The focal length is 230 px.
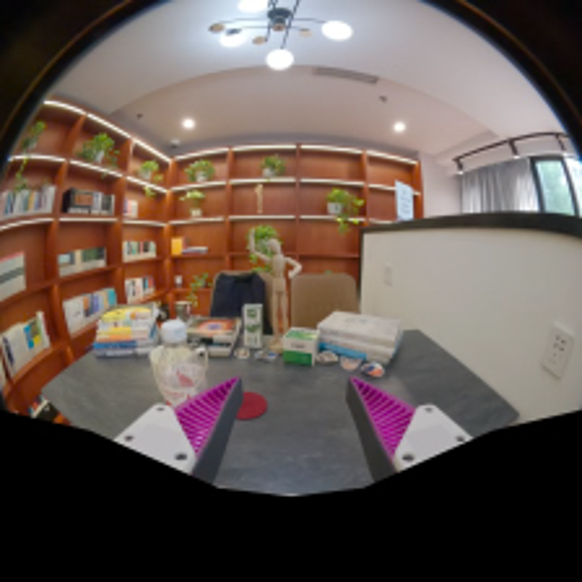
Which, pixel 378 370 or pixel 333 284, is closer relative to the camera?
pixel 378 370

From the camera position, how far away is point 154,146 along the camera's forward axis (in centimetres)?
180.1

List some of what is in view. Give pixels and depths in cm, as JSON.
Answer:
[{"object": "small bottle", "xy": [253, 328], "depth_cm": 65.9}, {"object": "table", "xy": [292, 430], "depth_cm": 34.7}]

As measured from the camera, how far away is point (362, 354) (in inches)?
22.96

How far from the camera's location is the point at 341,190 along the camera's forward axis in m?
2.278

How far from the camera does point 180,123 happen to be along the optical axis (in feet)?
5.464

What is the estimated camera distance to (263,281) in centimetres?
123.0

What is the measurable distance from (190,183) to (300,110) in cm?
149.8

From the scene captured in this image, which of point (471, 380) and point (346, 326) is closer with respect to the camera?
point (471, 380)

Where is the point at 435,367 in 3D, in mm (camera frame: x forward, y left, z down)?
(505, -393, 213)

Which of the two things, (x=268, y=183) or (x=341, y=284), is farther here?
(x=268, y=183)

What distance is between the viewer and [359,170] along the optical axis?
2421 millimetres

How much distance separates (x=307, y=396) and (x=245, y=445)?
184 millimetres

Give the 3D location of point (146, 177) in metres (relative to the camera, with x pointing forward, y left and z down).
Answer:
(1.858, 1.573, -1.218)

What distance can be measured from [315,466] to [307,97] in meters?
2.325

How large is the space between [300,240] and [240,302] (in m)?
1.544

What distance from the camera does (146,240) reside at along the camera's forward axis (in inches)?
89.46

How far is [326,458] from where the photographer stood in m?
0.277
